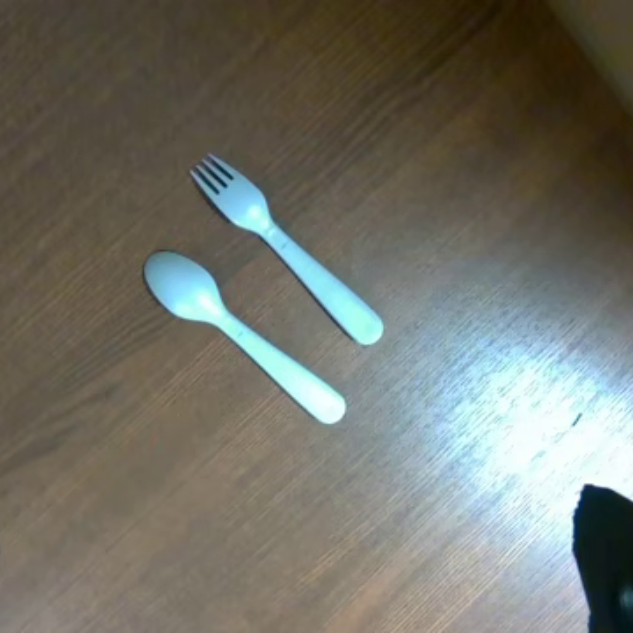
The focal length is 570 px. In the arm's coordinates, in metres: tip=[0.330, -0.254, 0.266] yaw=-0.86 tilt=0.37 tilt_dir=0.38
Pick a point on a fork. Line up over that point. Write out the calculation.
Fork: pixel (225, 185)
Spot straight below the gripper: (218, 336)
Error right in the picture ≈ 0.005 m
Error up in the picture ≈ 0.095 m
Picture right, in the arm's axes = (cos(yaw), sin(yaw)) = (cos(-0.86), sin(-0.86)) = (0.652, -0.758)
Picture up, in the arm's axes = (-sin(yaw), cos(yaw)) = (0.758, 0.652)
Move = error right · picture right + error up · picture up = 0.005 · (0.652, -0.758) + 0.095 · (0.758, 0.652) = (0.075, 0.058) m
New position = tip + move = (0.330, -0.254) + (0.075, 0.058) = (0.405, -0.196) m
Distance to move = √(0.075² + 0.058²) = 0.095 m
Lined up before the move (within 0.02 m)? 0.095 ≥ 0.02, so no
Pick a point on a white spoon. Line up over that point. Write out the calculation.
White spoon: pixel (181, 283)
Spot straight below the gripper: (218, 336)
Error right in the picture ≈ -0.022 m
Error up in the picture ≈ 0.034 m
Picture right, in the arm's axes = (cos(yaw), sin(yaw)) = (cos(-0.86), sin(-0.86)) = (0.652, -0.758)
Picture up, in the arm's axes = (-sin(yaw), cos(yaw)) = (0.758, 0.652)
Move = error right · picture right + error up · picture up = -0.022 · (0.652, -0.758) + 0.034 · (0.758, 0.652) = (0.011, 0.039) m
New position = tip + move = (0.330, -0.254) + (0.011, 0.039) = (0.341, -0.215) m
Distance to move = √(0.011² + 0.039²) = 0.041 m
Lined up before the move (within 0.02 m)? 0.041 ≥ 0.02, so no
